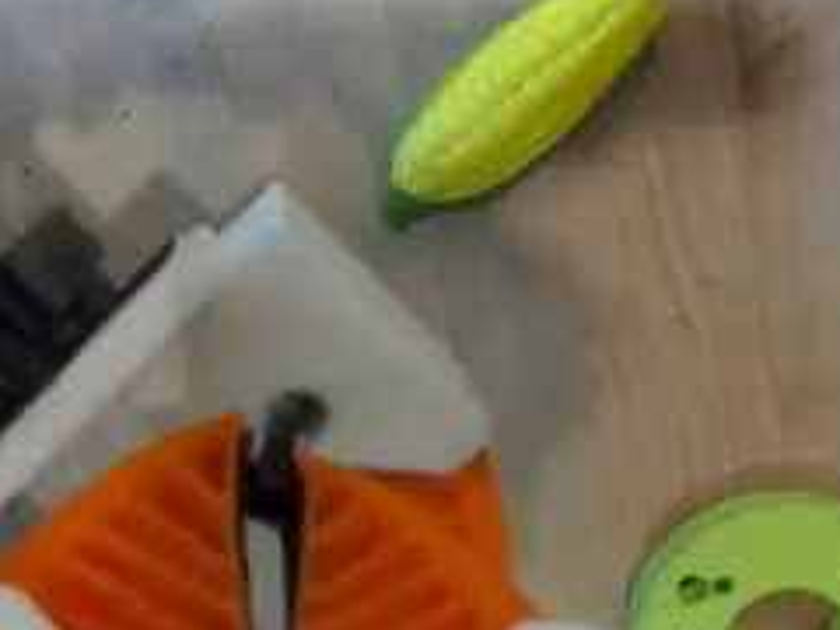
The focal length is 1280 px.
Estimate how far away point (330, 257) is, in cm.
20.7
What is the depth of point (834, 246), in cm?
37.0
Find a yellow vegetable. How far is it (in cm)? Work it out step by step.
Position in the image: (519, 92)
Edge pixels: (477, 46), (559, 142)
Span in pixels = √((559 - 477)² + (142 - 46)²) = 126 px
Actual span ≈ 3.3 cm
Distance = focal length · actual span / span in pixels = 1280 · 3.3 / 126 = 33.5 cm
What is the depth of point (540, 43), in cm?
33.4
